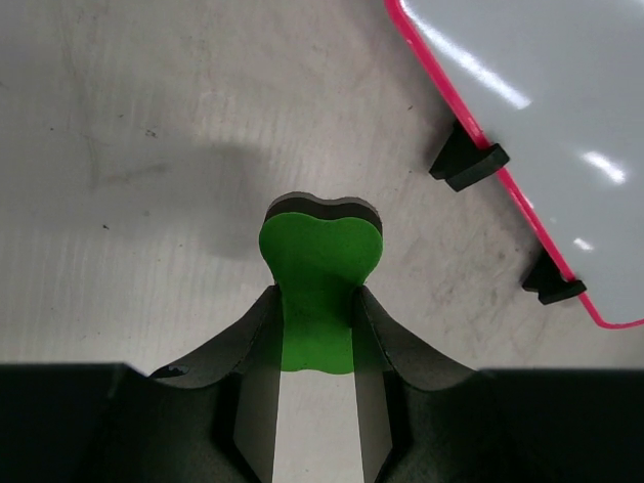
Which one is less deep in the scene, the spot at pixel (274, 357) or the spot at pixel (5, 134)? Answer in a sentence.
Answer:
Pretty sure it's the spot at pixel (274, 357).
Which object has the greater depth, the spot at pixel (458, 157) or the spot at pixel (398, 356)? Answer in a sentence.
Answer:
The farther one is the spot at pixel (458, 157).
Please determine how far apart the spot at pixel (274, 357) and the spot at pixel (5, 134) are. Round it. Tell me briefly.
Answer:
Estimated: 0.12 m.
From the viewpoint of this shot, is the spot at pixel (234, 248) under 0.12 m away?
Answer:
No.
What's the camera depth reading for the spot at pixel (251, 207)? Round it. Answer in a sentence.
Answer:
It's 0.19 m away.
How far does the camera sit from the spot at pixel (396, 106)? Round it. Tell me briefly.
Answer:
Roughly 0.21 m from the viewpoint.
